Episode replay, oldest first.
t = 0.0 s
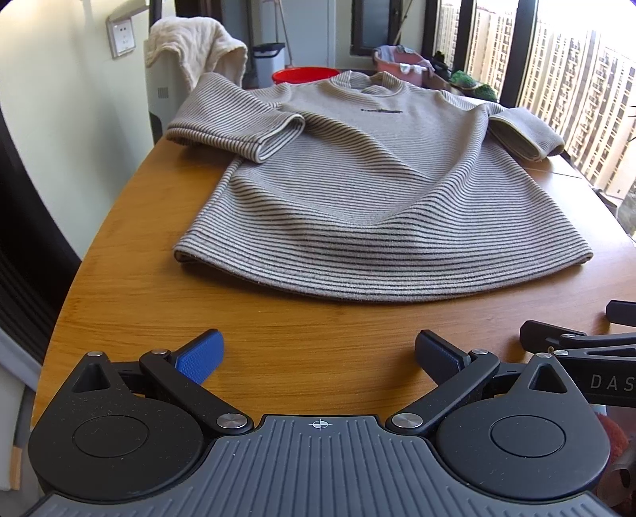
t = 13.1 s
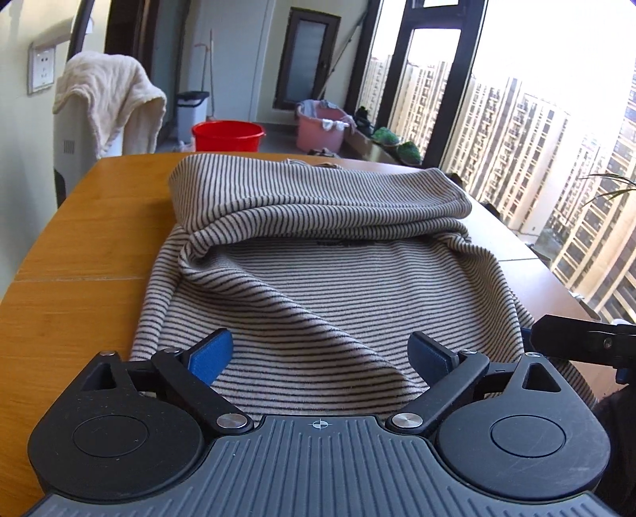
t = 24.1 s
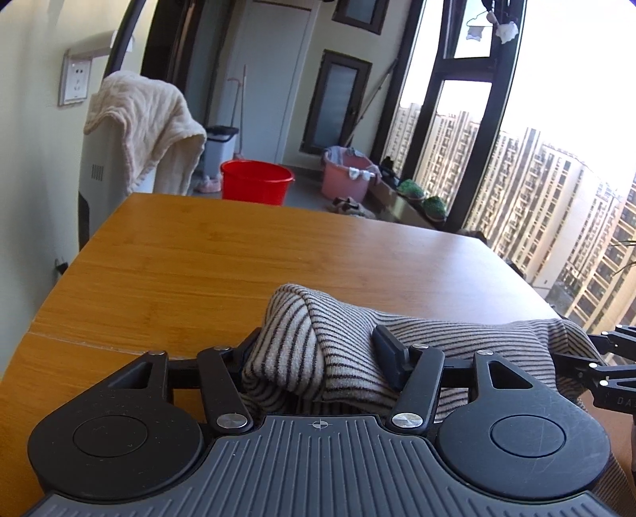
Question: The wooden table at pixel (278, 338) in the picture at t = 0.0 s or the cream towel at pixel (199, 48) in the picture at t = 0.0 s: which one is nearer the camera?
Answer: wooden table

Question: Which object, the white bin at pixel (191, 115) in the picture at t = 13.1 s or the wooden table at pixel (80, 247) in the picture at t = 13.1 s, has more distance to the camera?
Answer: white bin

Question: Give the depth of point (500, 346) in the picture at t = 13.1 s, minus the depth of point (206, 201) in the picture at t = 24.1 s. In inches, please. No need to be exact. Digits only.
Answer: -8

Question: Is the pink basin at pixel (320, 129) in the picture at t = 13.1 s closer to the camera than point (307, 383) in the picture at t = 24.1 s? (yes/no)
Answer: no

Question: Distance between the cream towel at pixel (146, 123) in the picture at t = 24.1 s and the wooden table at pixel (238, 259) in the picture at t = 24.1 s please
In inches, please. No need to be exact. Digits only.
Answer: 10

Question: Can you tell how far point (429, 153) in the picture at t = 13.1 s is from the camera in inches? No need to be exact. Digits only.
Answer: 56

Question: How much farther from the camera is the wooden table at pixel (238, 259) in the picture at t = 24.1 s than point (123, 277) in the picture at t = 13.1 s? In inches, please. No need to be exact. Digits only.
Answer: 4

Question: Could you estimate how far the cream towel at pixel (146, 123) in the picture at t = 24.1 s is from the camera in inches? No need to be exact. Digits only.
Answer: 13

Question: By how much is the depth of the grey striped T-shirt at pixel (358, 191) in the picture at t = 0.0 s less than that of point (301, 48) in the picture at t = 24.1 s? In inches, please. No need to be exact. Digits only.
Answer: 69

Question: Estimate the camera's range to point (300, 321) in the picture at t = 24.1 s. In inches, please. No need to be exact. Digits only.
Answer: 5

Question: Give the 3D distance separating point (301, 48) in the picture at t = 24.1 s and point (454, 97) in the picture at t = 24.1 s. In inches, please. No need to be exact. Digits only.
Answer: 51

